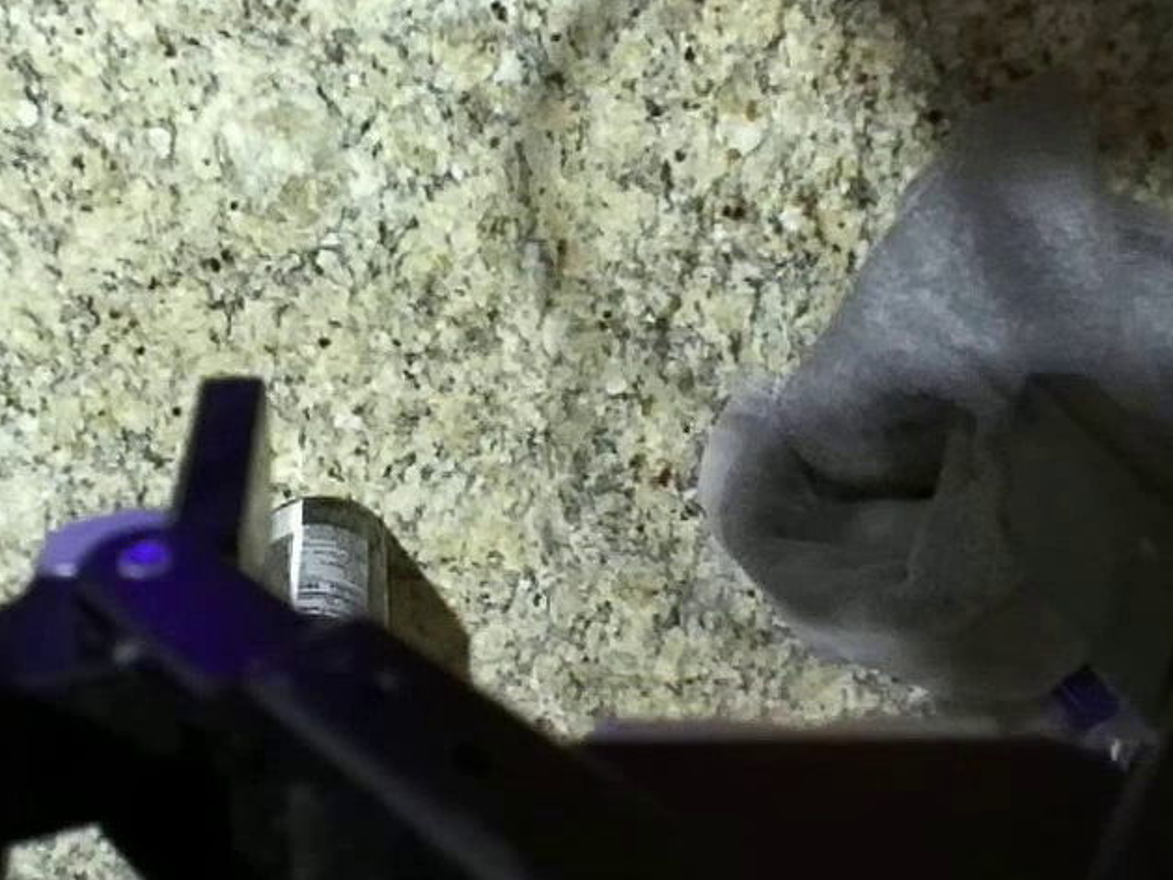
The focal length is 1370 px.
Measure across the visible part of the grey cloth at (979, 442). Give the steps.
Physical span ≈ 24.4 cm
Opposite edges: (811, 642), (1171, 217)
Apparent span = √((1171 - 811)² + (642 - 217)²) = 557 px
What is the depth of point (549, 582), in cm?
65.4
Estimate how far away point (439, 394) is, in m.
0.62
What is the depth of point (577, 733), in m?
0.69
